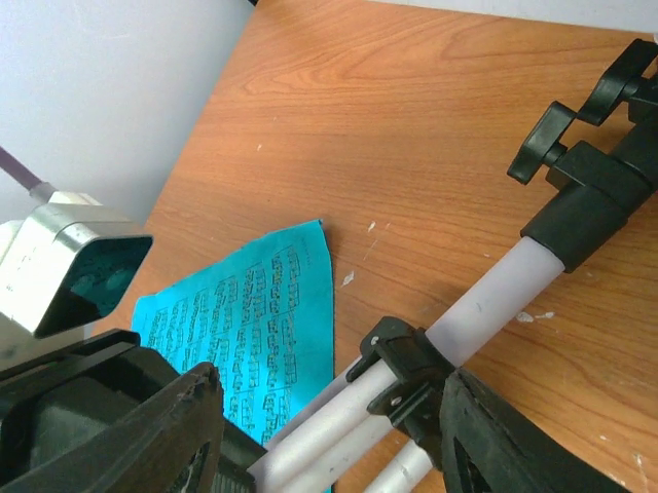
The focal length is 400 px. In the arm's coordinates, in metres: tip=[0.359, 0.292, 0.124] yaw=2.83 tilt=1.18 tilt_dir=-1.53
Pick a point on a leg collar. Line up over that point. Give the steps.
Leg collar: at (406, 370)
Where the gripper would land: (512, 430)
Error right in the picture ≈ -0.010 m
Error up in the picture ≈ 0.014 m
Picture right, in the arm's axes = (cos(yaw), sin(yaw)) = (cos(2.83), sin(2.83)) = (-0.952, 0.307)
Picture up, in the arm's axes = (-sin(yaw), cos(yaw)) = (-0.307, -0.952)
Move = error right · picture right + error up · picture up = -0.010 · (-0.952, 0.307) + 0.014 · (-0.307, -0.952) = (0.005, -0.016) m
Goal = tip + move = (0.359, 0.292) + (0.005, -0.016) = (0.364, 0.276) m
Distance to move = √(0.005² + (-0.016)²) = 0.017 m
Lined up before the move (within 0.02 m)? 0.017 < 0.02, so yes
